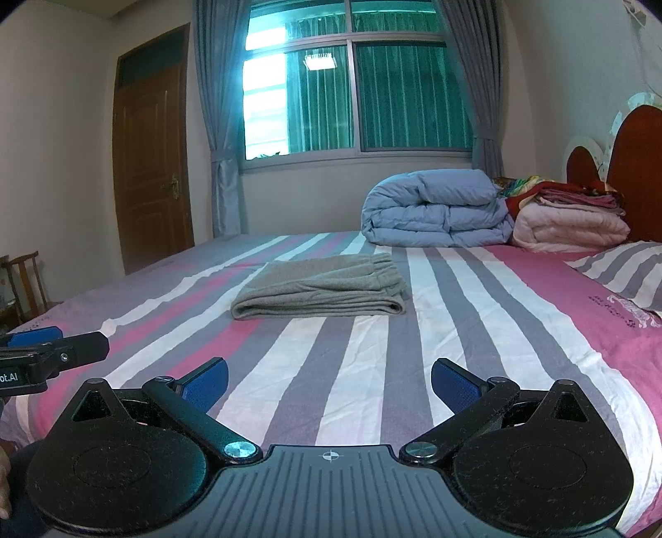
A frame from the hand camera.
Measured from the camera, the farther of the spot at pixel (561, 135) and the striped bedsheet at (475, 298) is the spot at pixel (561, 135).
Measured from the camera, the farther of the spot at pixel (349, 334) and the spot at pixel (231, 318) is the spot at pixel (231, 318).
Measured from the camera, the farther of the spot at pixel (97, 250) and the spot at pixel (416, 354) is the spot at pixel (97, 250).
The spot at pixel (320, 165) appears at a camera distance of 178.7 centimetres.
The estimated depth of the spot at pixel (543, 103) from the camera is 130.8 centimetres.
distance from the striped bedsheet at (475, 298) to the spot at pixel (416, 354) is roughly 22.6 centimetres
